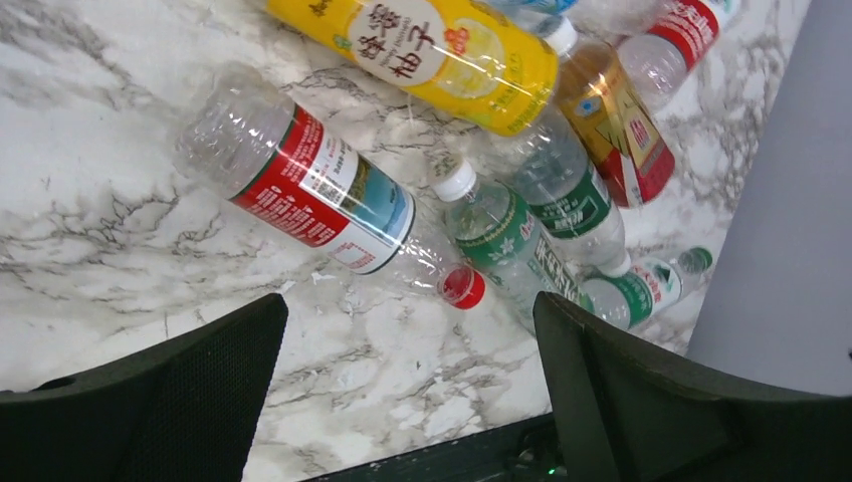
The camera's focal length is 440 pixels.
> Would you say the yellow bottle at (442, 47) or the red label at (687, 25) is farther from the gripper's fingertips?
the red label
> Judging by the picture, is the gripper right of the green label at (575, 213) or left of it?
left
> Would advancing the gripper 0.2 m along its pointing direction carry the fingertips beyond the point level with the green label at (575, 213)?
yes
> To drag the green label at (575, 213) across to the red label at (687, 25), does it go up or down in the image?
up
